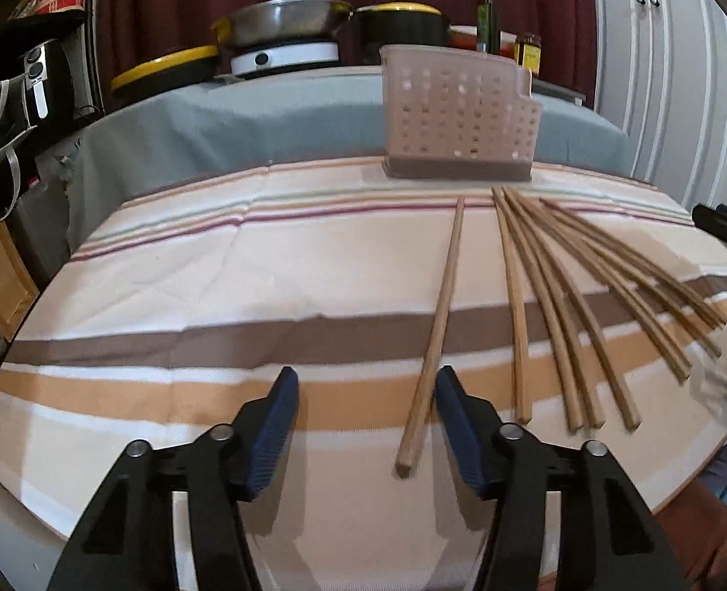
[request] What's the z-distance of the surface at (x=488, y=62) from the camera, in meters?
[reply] 0.218 m.
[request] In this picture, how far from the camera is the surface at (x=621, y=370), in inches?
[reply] Roughly 4.7 in.
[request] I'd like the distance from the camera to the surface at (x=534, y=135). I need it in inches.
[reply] Approximately 11.1 in.
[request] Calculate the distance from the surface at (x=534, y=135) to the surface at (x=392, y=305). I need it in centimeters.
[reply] It comes to 29.3 cm.
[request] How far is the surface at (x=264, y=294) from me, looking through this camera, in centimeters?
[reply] The camera is 17.8 cm from the surface at (x=264, y=294).
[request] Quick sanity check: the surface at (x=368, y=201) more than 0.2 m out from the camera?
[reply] Yes
